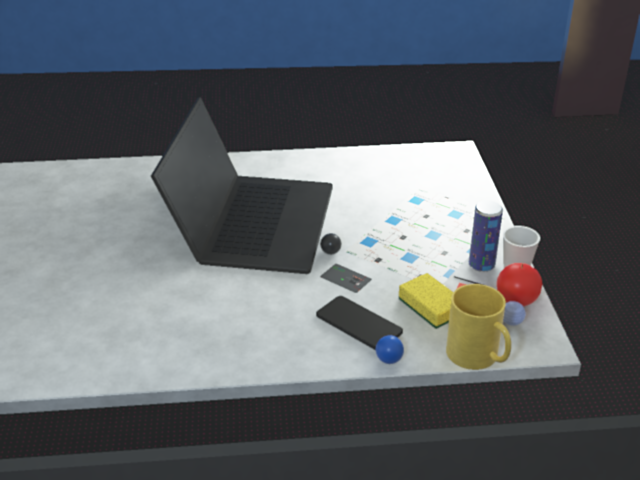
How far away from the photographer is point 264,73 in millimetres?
4201

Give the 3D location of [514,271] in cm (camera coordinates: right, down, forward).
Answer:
(34.7, 5.6, 155.8)

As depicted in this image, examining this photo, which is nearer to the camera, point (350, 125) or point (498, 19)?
point (350, 125)

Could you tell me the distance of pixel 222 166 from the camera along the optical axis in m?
1.884

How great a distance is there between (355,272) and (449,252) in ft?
0.654

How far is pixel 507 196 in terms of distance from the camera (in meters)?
3.286

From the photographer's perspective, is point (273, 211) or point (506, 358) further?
point (273, 211)

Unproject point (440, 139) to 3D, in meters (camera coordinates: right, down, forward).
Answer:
(0.504, -0.420, 3.653)

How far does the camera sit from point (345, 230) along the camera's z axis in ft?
5.887

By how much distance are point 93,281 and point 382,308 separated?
549mm

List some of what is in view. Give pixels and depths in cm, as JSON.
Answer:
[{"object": "phone", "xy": [357, 321], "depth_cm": 154.6}, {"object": "mug", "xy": [476, 332], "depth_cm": 140.9}]

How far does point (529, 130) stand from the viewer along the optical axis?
3.717m

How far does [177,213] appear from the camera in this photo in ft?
5.397

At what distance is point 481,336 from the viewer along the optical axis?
1.414m

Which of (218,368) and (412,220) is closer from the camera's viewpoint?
(218,368)

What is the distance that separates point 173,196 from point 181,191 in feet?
0.125

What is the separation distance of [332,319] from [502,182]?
1975 mm

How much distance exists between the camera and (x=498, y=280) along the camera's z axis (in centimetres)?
157.7
